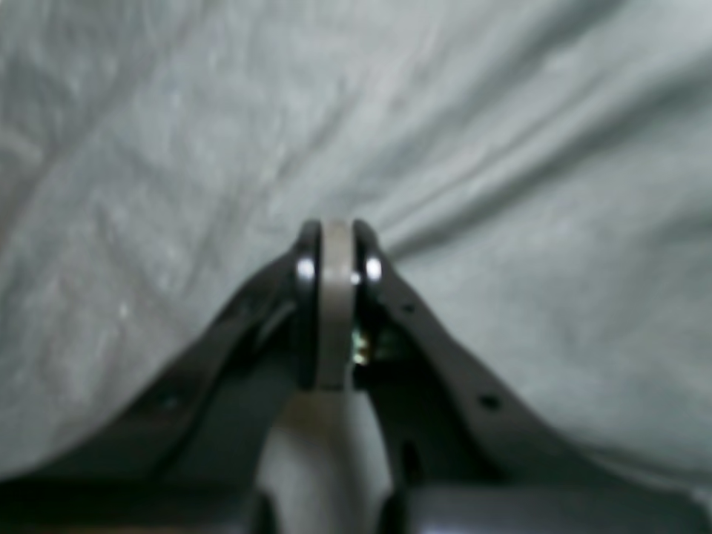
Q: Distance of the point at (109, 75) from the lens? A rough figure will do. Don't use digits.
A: Seventeen centimetres.
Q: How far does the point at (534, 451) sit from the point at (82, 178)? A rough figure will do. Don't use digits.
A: Eighteen centimetres.
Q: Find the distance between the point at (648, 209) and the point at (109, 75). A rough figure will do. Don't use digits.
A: Twenty-one centimetres.
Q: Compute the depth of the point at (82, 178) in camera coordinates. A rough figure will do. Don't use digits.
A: Sixteen centimetres.
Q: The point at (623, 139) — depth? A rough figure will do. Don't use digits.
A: Fourteen centimetres.
